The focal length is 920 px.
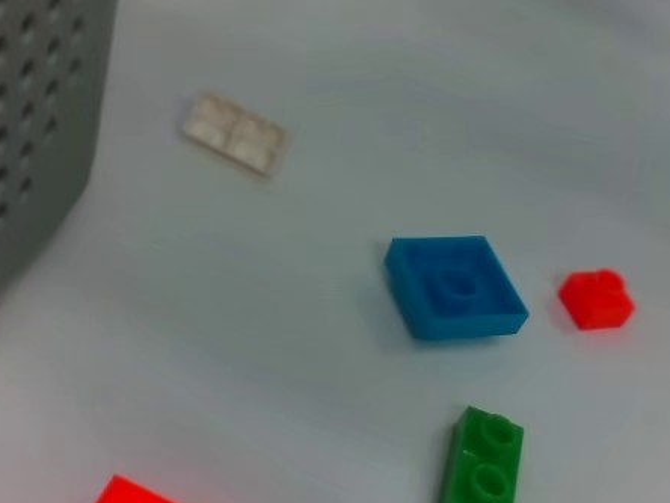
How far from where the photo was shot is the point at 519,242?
0.995 feet

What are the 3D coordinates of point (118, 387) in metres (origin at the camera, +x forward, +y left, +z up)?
(0.218, 0.052, -0.033)

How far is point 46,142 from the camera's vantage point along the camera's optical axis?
0.205 metres

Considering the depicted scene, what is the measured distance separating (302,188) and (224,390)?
3.39 inches

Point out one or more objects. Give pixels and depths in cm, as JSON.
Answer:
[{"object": "blue plate", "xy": [454, 286], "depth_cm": 26.7}, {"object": "pale block", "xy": [233, 133], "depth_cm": 29.2}]

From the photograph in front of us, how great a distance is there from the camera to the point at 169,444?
0.211m

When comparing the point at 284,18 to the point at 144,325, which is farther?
the point at 284,18

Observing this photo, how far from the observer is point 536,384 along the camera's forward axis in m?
0.260

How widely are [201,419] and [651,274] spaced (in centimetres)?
16.7

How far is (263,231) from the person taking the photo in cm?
27.2

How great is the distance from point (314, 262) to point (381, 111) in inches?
3.43

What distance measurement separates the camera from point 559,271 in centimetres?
29.8

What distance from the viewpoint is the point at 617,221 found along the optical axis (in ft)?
1.072

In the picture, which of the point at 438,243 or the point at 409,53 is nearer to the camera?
the point at 438,243

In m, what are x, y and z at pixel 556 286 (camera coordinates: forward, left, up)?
(0.292, -0.069, -0.011)

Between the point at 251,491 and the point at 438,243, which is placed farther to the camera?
the point at 438,243

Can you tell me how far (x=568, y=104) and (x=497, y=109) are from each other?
0.035 m

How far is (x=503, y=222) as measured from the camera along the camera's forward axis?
0.308 meters
